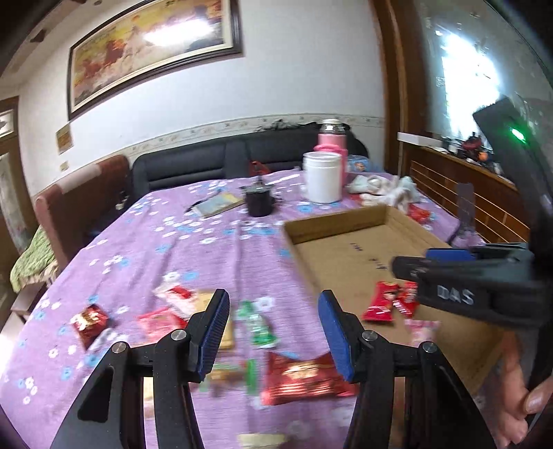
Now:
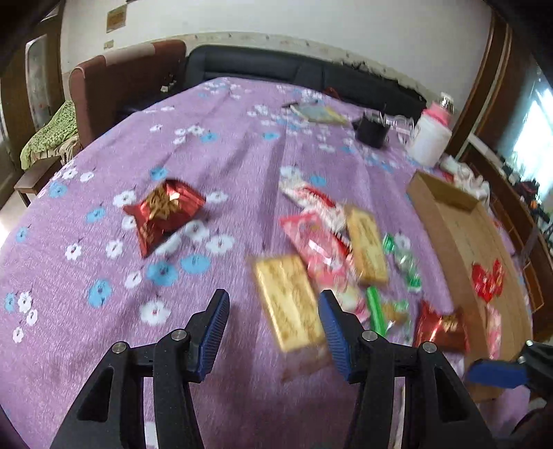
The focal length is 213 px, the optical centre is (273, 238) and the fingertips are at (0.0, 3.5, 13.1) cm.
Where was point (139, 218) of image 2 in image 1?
[78, 330]
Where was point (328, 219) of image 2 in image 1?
[183, 308]
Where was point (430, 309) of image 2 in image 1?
[276, 362]
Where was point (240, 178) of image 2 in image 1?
[137, 291]
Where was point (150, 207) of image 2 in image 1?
[80, 323]
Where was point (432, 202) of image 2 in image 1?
[293, 248]
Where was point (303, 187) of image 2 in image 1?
[171, 288]
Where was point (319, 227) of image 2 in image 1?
[166, 316]
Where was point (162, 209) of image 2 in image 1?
[89, 323]
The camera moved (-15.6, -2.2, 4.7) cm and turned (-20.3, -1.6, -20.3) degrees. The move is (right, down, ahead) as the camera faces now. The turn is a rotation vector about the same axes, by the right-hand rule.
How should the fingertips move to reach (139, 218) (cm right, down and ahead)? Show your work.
In image 1: (78, 330)
Lens distortion: too large to triangulate
Estimated depth: about 13.7 cm
Right of the camera: about -10.1 cm
Down from the camera: about -1.5 cm
From the fingertips = (right, down, depth) - fingertips = (-10.1, -1.5, 13.7) - (0.0, 3.5, 13.1) = (-10.1, -5.0, 0.6) cm
Is that point where the fingertips would close? no
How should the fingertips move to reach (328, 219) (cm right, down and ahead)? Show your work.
In image 1: (183, 308)
Lens distortion: too large to triangulate
Estimated depth: about 18.6 cm
Right of the camera: about 5.0 cm
Down from the camera: about -1.7 cm
From the fingertips = (right, down, depth) - fingertips = (5.0, -1.7, 18.6) - (0.0, 3.5, 13.1) = (5.0, -5.2, 5.5) cm
Is that point where the fingertips would close? no
